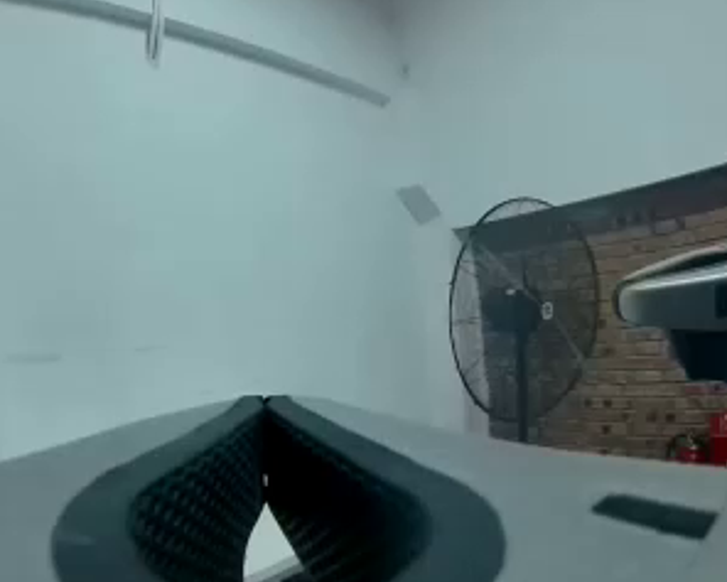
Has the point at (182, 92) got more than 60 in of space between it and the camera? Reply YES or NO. NO
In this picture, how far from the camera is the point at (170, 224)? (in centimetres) About 99.2 cm
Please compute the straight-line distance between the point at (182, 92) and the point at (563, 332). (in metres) About 1.821 m
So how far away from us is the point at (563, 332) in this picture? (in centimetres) About 165.8 cm
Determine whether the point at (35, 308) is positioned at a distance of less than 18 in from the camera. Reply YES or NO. NO
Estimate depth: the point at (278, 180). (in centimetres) About 130.5 cm
